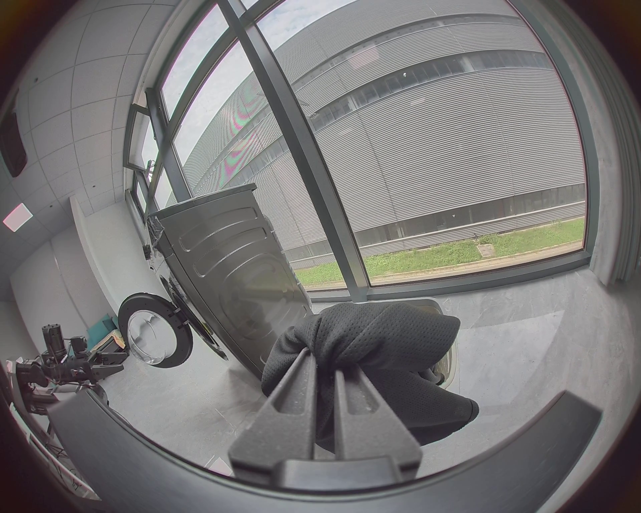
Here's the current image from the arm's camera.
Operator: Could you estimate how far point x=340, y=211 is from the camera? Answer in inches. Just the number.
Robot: 35.7
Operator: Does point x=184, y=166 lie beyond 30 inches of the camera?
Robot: yes
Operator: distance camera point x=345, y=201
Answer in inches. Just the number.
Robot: 36.1
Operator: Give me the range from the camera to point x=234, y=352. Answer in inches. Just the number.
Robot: 18.2
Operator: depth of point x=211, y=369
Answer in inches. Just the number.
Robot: 36.8
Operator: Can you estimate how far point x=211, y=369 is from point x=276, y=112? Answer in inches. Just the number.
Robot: 62.2
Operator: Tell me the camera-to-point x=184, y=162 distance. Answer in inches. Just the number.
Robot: 53.6
